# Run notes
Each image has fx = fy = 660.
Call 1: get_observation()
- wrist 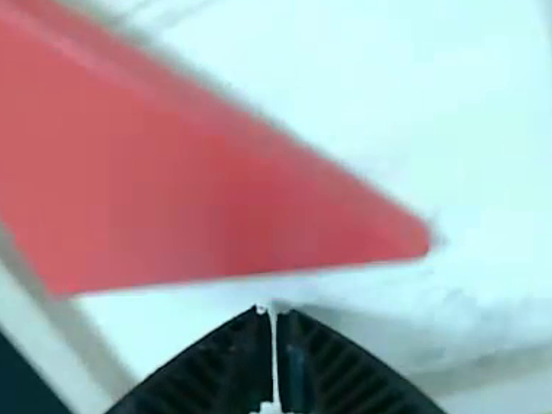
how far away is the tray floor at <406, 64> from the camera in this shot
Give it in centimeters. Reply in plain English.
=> Estimated at 10.0 cm.
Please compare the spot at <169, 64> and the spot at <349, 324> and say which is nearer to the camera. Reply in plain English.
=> It's the spot at <169, 64>.
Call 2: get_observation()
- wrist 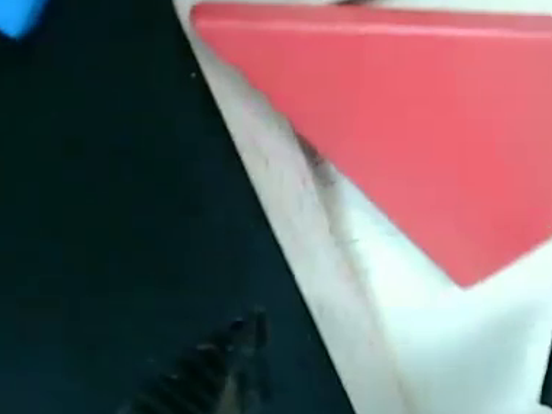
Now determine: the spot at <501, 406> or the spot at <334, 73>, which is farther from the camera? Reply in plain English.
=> The spot at <501, 406>.
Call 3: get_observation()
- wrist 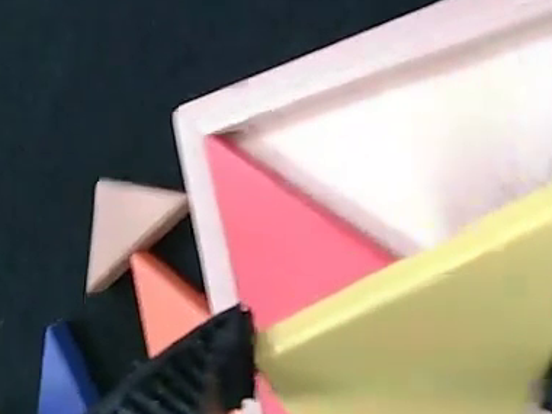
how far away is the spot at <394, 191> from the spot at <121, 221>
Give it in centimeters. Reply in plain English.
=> I'd say 8.7 cm.
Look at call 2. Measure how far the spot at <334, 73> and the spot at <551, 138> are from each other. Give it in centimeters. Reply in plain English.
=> 3.8 cm
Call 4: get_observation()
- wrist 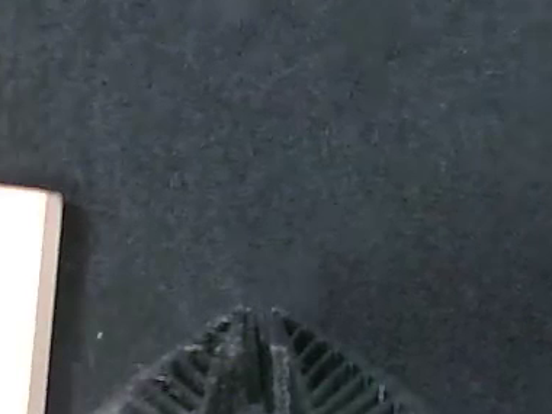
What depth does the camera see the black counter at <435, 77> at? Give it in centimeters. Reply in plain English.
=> 14.6 cm from the camera.
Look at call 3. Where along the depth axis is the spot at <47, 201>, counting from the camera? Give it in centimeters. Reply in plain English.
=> Maybe 23.5 cm.
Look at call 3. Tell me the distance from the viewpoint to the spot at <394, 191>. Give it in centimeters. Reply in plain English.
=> It's about 16.1 cm away.
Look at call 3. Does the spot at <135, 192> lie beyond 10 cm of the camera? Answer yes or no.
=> Yes
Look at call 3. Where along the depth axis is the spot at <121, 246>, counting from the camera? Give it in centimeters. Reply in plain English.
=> It's 20.2 cm away.
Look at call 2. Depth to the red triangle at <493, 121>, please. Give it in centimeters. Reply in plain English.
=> It's about 10.9 cm away.
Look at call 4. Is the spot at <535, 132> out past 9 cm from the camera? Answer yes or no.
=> Yes
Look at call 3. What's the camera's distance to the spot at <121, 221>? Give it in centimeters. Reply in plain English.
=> Approximately 20.3 cm.
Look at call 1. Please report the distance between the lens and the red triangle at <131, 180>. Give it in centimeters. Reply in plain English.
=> 11.3 cm.
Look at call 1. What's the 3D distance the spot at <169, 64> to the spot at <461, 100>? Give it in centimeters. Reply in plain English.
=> I get 4.6 cm.
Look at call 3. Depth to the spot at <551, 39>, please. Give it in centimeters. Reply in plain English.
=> Depth: 14.0 cm.
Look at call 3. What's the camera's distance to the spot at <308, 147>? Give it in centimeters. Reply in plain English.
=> Approximately 17.4 cm.
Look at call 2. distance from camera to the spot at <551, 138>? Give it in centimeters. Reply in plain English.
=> I'd say 10.9 cm.
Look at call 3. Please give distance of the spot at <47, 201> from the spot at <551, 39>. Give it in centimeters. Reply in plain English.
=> The distance is about 17.1 cm.
